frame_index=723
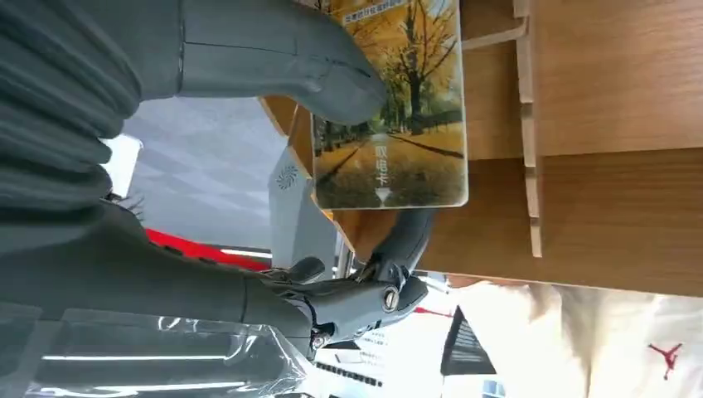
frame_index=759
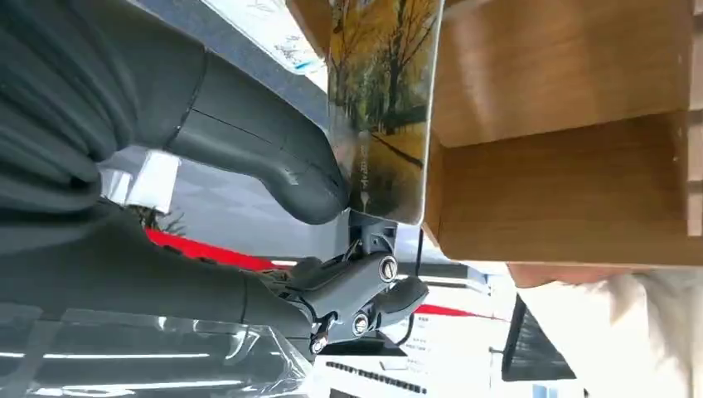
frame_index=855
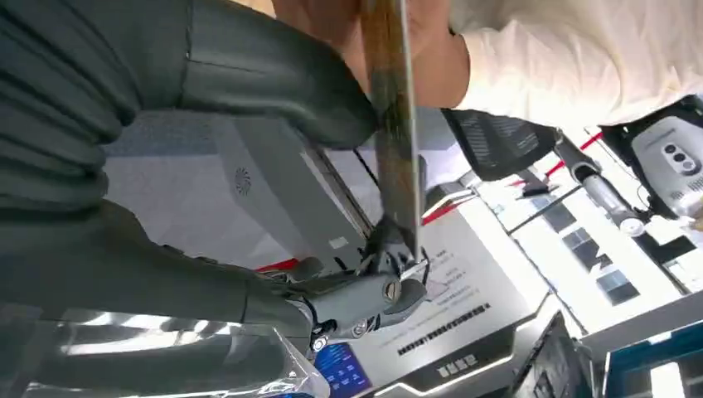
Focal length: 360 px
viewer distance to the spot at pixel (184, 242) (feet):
8.1
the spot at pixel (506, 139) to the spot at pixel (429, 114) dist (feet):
7.6
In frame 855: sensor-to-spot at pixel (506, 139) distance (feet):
2.6
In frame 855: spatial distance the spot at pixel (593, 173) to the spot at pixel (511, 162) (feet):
3.4
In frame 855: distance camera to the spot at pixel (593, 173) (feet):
5.1
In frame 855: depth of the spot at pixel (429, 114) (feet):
9.8
